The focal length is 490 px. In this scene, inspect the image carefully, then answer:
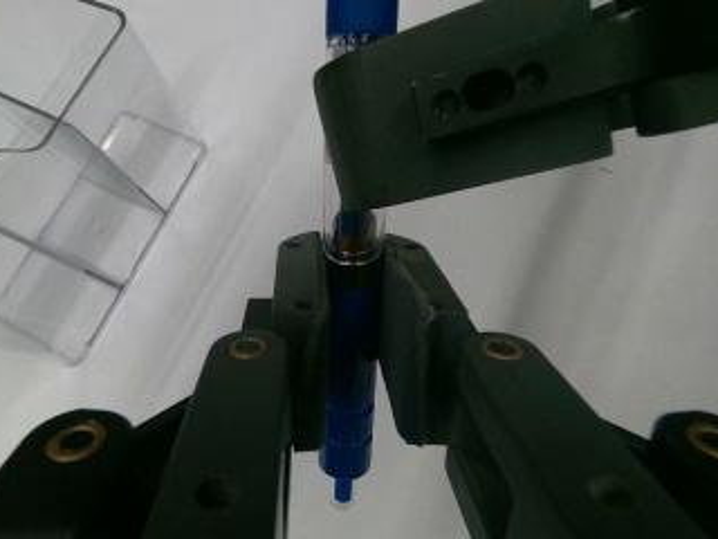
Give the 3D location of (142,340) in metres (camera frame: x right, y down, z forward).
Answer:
(-0.099, 0.033, 0.215)

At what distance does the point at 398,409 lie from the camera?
0.091 meters

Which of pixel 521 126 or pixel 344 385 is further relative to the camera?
pixel 344 385

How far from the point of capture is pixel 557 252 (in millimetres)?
217

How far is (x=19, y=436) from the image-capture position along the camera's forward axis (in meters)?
0.206

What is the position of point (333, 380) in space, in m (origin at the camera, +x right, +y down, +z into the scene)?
(-0.006, 0.026, 0.112)

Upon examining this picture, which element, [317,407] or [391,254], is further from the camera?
[391,254]

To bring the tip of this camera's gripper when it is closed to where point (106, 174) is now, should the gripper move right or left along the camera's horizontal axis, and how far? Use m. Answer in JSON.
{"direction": "left", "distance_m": 0.097}

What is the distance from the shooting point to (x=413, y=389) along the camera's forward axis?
0.278ft

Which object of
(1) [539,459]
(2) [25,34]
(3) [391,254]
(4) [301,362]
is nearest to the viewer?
(1) [539,459]

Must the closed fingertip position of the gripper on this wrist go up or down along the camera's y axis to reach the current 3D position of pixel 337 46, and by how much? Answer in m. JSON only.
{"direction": "up", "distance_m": 0.039}

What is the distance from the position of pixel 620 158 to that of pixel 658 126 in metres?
0.188

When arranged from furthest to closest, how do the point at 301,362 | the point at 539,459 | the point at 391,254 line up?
the point at 391,254
the point at 301,362
the point at 539,459

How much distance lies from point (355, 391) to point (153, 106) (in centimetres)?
14.8

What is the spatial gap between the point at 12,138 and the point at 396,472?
20.9 centimetres

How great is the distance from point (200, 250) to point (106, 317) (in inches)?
2.12

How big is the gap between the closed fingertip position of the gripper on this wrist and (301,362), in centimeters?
3.6

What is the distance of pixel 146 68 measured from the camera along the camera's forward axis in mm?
179

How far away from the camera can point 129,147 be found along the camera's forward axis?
0.185 m

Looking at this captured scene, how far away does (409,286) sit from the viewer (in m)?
0.090

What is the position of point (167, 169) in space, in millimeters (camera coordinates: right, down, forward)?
(-88, -46, 217)

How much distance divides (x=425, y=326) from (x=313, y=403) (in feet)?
0.075

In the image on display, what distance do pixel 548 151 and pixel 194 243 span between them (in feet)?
0.625

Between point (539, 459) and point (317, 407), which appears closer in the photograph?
point (539, 459)

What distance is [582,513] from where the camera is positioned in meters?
0.049

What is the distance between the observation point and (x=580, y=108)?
0.213 feet

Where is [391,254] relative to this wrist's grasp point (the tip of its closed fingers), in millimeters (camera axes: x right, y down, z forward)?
(7, -5, -9)
